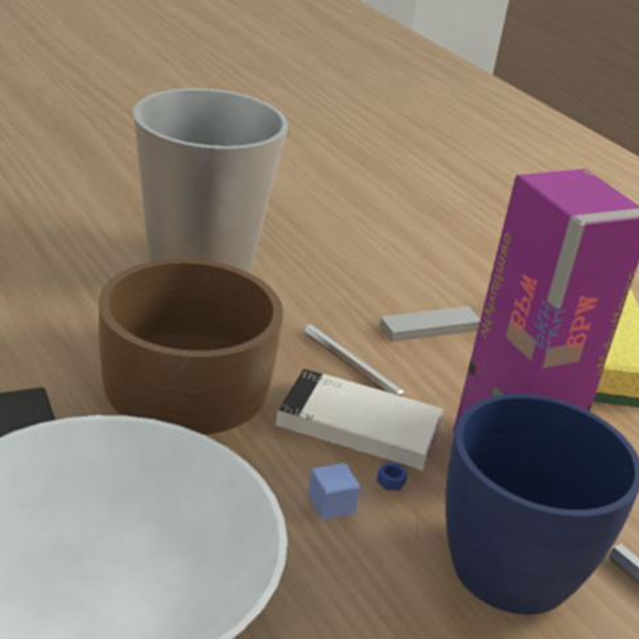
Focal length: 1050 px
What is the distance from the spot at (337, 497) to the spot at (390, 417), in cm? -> about 7.3 centimeters
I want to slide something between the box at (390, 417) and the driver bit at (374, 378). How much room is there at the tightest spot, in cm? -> about 0.9 centimeters
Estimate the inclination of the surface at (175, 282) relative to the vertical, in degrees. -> about 1°
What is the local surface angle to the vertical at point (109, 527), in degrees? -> about 90°
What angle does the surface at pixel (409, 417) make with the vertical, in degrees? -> about 90°
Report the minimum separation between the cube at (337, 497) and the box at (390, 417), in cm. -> about 3.2 centimeters
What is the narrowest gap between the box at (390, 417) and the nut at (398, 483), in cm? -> about 0.8 centimeters
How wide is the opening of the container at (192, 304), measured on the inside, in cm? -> about 8.5 centimeters
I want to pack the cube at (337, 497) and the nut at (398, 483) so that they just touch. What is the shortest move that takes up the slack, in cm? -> about 2.0 centimeters
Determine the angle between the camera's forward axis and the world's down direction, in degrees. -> about 58°
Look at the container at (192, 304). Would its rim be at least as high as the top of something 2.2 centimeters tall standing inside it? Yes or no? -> yes
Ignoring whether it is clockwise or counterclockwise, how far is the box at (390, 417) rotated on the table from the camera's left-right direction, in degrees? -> about 18°
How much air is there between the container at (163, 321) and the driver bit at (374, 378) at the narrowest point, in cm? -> about 4.3 centimeters
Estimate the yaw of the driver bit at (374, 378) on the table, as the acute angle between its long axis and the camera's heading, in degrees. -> about 46°
